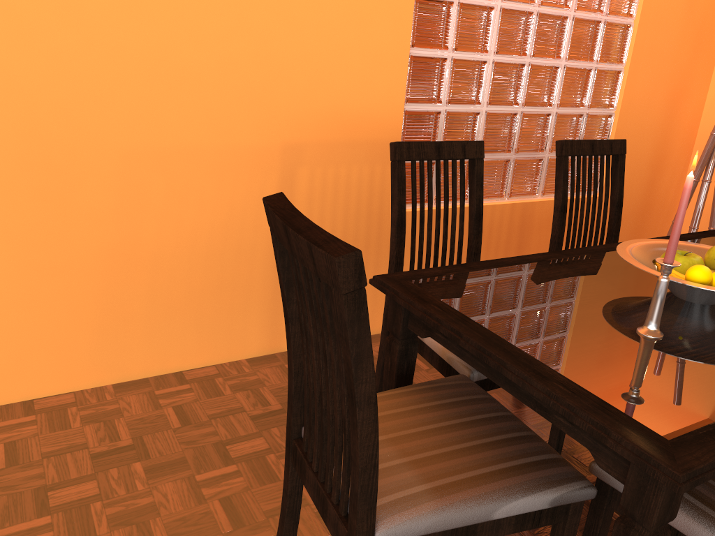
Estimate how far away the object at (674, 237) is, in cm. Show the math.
Edges: (697, 151), (657, 340)
Actual span ≈ 32.2 cm
Span in the image = sqrt((697 - 657)^2 + (340 - 151)^2) = 193 px
Focal length ≈ 620 px
Depth = focal length * actual span / span in the image = 620 * 32.2 / 193 = 103.4 cm
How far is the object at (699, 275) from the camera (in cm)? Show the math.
Edges: (686, 272), (713, 277)
Actual span ≈ 5.3 cm
Span in the image = sqrt((713 - 686)^2 + (277 - 272)^2) = 27 px
Depth = focal length * actual span / span in the image = 620 * 5.3 / 27 = 121.7 cm
